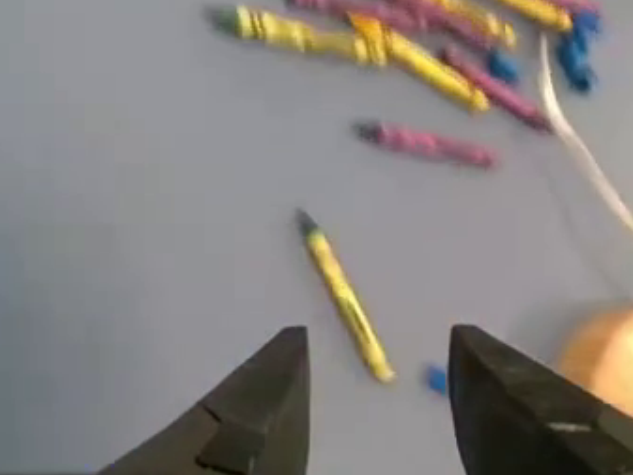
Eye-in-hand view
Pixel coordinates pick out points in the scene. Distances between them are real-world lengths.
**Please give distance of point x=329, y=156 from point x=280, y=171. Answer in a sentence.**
The segment joining point x=329, y=156 and point x=280, y=171 has a length of 2.7 centimetres.

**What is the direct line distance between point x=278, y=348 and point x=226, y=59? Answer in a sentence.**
The actual distance between point x=278, y=348 and point x=226, y=59 is close to 20.7 centimetres.

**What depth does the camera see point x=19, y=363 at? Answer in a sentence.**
The distance from the camera to point x=19, y=363 is 22.7 centimetres.

